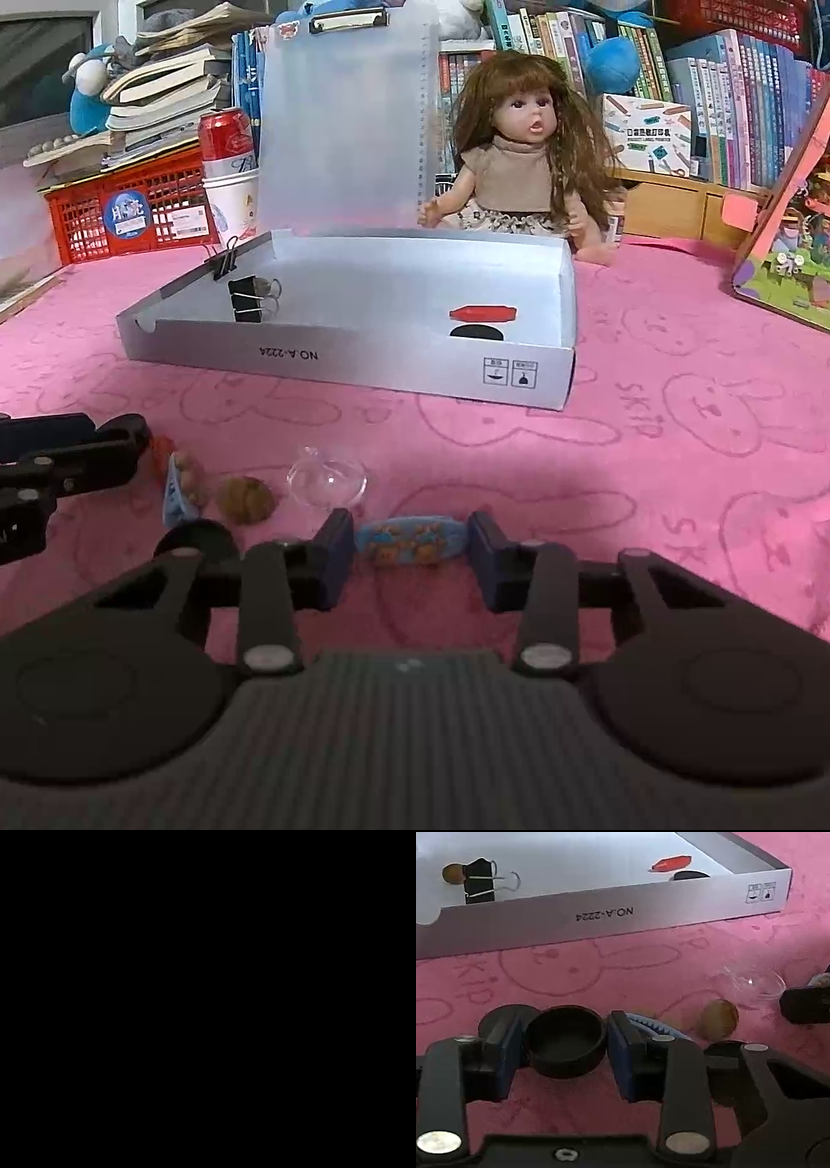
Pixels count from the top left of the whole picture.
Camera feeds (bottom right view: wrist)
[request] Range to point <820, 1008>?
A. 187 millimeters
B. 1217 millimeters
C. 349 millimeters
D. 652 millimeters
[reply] A. 187 millimeters
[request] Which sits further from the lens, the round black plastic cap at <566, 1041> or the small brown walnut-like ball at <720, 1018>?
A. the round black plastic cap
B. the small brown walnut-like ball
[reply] B. the small brown walnut-like ball
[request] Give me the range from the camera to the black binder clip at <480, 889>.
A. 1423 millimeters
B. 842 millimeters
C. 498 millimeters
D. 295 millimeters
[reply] D. 295 millimeters
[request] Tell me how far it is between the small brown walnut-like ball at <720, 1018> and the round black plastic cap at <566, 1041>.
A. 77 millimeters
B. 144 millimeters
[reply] A. 77 millimeters
